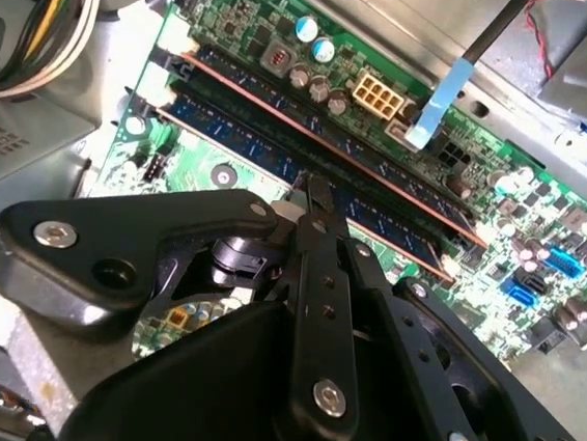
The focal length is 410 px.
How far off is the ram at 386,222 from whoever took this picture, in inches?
7.0 inches
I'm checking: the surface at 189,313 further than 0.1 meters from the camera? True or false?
true
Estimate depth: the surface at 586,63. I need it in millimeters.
159 millimeters
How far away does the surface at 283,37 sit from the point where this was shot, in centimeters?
15.9 centimeters
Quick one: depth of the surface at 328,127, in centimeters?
16.1 centimeters
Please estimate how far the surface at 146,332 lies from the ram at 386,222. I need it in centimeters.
14.8 centimeters
